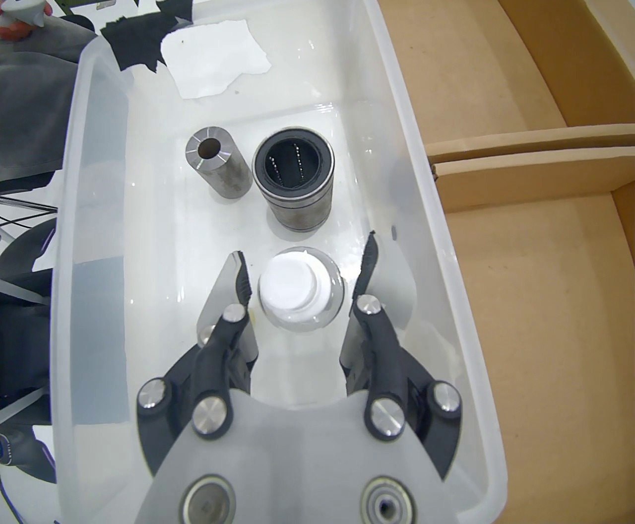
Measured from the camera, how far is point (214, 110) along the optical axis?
21.8 centimetres

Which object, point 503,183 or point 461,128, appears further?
point 461,128

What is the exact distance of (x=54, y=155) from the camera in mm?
386

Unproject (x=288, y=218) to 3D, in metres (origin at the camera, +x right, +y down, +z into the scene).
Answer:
(-0.016, -0.024, 0.173)

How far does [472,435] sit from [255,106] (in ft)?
0.914

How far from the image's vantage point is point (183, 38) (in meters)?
0.156

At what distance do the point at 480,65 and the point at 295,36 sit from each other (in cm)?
19.9

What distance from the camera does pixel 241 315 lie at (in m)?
0.087

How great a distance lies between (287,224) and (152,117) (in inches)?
6.36

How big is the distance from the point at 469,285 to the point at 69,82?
0.596 meters

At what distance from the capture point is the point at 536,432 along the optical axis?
160 mm

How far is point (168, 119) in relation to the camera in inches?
8.65

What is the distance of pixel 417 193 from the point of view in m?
0.111

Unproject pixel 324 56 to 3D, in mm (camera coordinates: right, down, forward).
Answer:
(12, -157, 185)

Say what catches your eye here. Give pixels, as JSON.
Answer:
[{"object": "clear bin", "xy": [422, 164]}]

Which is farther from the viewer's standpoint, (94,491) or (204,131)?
(204,131)

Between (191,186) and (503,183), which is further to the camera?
(191,186)

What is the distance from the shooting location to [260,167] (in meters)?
0.148
